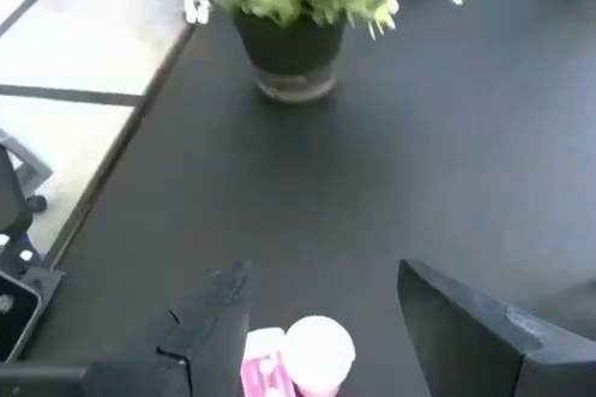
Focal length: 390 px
(1) Can you confirm the jaws are lined up with the pink bottle located at (x=268, y=384) to within 3.4 centimetres? (yes/no)
Solution: No
(2) how far forward along the gripper's pointing direction is the pink bottle located at (x=268, y=384) relative to the finger tips
I need it in cm. Roughly is fine. Use a full sentence.
Solution: The approach-axis offset between the TCP and the pink bottle located at (x=268, y=384) is 5 centimetres.
